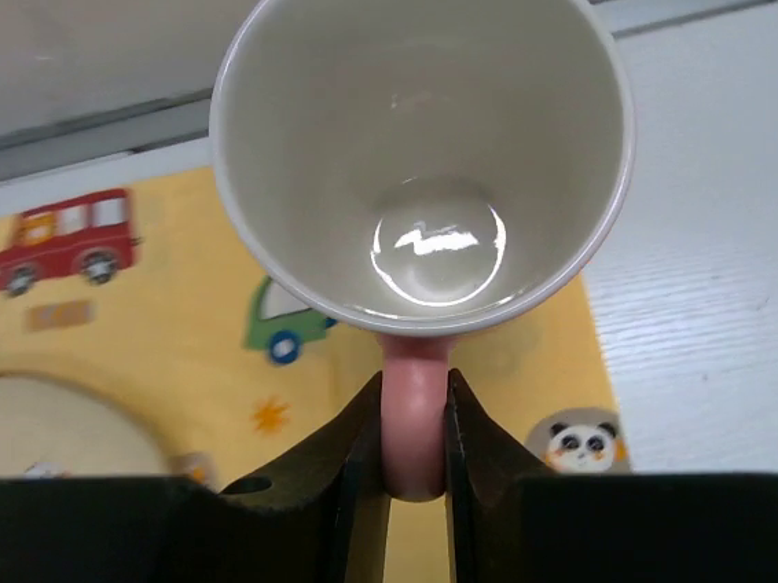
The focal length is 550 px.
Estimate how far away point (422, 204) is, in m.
0.154
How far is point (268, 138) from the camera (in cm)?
11.6
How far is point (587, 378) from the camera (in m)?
0.250
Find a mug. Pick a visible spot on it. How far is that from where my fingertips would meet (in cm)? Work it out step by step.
Where the fingertips would meet: pixel (419, 382), depth ≈ 14.9 cm
Mug: pixel (422, 136), depth ≈ 14.5 cm
Ahead = object depth − fingertip depth = 14.5 − 14.9 = -0.4 cm
Right of the fingertips ≈ 0.1 cm
Down from the fingertips ≈ -6.6 cm
Distance = √(ahead² + right² + down²) = √((-0.4)² + 0.1² + (-6.6)²) = 6.6 cm
